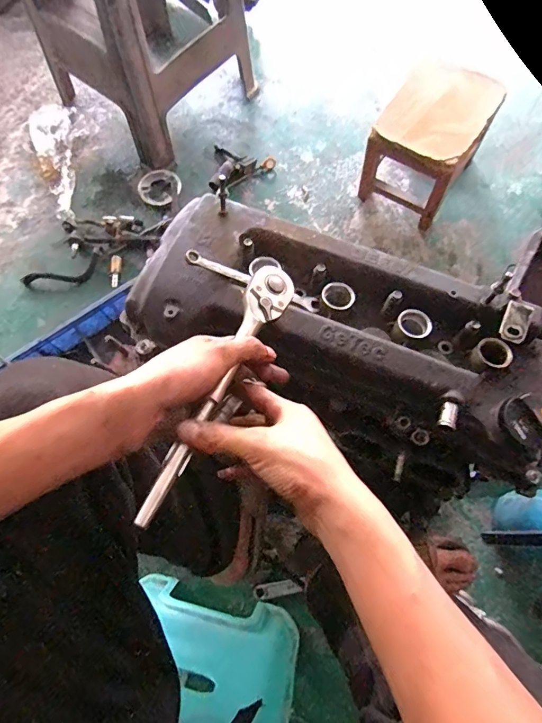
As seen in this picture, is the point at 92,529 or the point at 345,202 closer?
the point at 92,529

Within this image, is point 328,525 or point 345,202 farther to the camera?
point 345,202

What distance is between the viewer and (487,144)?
4.251 ft

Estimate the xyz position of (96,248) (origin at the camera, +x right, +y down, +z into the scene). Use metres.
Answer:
(-0.492, -0.318, 1.176)

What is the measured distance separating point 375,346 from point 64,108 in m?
1.407

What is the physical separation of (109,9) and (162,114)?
25.8cm

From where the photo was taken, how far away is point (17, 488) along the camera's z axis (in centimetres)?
26.5

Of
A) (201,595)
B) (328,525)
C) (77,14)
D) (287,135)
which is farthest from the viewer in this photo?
(287,135)

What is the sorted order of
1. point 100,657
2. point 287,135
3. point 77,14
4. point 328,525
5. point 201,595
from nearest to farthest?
1. point 328,525
2. point 100,657
3. point 201,595
4. point 77,14
5. point 287,135

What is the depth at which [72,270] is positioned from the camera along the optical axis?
3.844 ft

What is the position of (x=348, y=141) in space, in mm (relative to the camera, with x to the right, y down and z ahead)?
(241, -689, 1311)

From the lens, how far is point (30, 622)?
380 millimetres

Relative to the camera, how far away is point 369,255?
47.5cm

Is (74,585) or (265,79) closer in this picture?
(74,585)

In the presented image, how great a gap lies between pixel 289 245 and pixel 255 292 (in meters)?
0.138

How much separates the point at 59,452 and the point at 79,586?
22.4cm

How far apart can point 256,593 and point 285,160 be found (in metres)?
1.188

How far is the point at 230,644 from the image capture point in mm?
719

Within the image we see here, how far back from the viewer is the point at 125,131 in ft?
4.337

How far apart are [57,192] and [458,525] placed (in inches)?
55.97

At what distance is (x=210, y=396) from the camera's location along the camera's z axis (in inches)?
12.52

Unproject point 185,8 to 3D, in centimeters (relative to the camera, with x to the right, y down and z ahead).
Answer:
(-29.1, -120.3, 142.6)

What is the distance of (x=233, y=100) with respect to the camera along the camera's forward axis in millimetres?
1381
